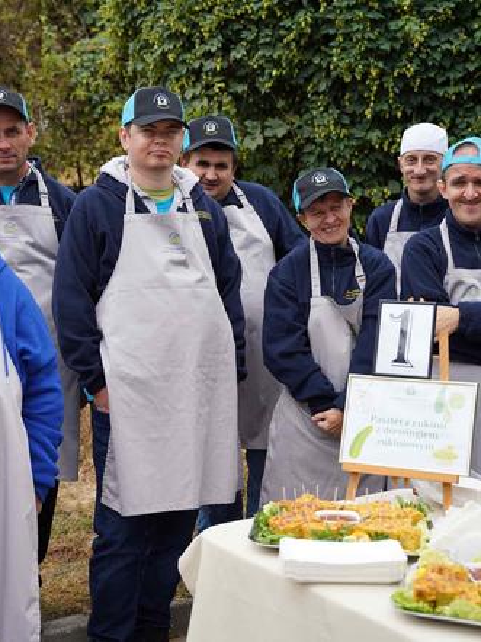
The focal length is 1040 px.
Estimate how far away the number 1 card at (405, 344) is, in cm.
363.3
